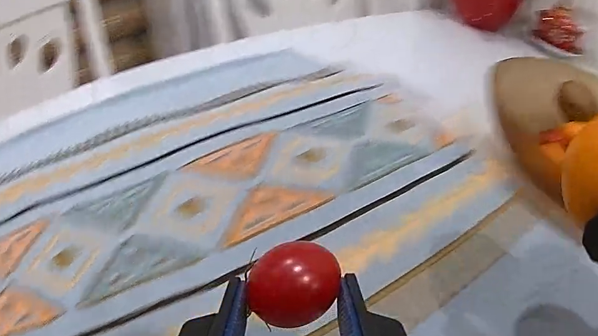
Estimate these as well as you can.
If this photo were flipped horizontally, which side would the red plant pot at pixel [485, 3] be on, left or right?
left
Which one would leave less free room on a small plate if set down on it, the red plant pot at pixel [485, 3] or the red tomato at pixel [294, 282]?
the red plant pot
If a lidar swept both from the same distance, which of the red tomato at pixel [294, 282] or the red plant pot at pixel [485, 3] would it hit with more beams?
the red plant pot
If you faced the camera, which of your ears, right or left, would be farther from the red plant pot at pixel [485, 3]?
right
